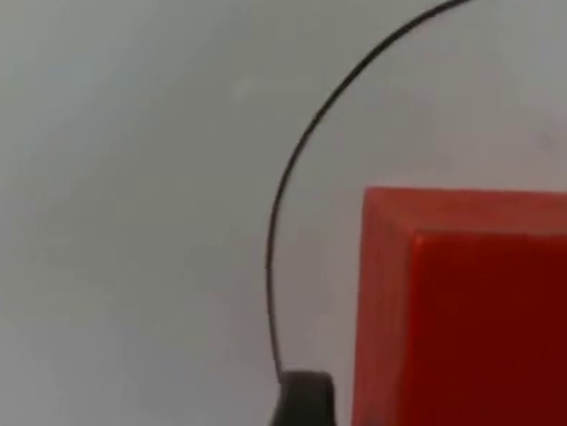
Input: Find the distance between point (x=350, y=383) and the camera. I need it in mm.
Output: Roughly 148 mm
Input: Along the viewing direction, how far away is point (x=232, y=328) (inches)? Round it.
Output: Roughly 6 in
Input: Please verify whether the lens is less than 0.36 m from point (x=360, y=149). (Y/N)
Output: Y
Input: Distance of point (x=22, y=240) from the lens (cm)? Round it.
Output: Roughly 15 cm
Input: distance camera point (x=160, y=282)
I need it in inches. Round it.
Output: Roughly 6 in
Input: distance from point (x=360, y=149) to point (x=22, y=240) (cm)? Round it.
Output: Roughly 6 cm
